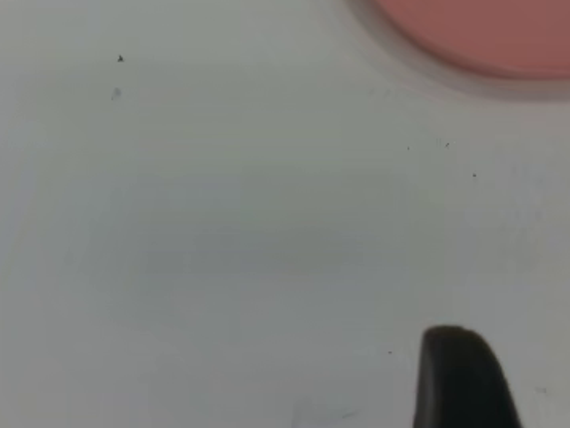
Query: Please tell me the depth of the point at (489, 301) as seen from the camera. Report lengths in centimeters. Roughly is fine. Write numbers in words.
Result: forty-six centimetres
Query: Looking at this photo, what's the depth of the point at (486, 333)? Report lengths in centimeters. Roughly is fine. Write numbers in words.
Result: forty-five centimetres
Query: Tell me the distance between the camera and the point at (513, 190). Report lengths in centimeters. Roughly is fine. Write numbers in words.
Result: forty-eight centimetres
Query: Camera distance of the point at (537, 66)? Report lengths in centimeters. Roughly is fine. Write numbers in words.
Result: fifty-one centimetres
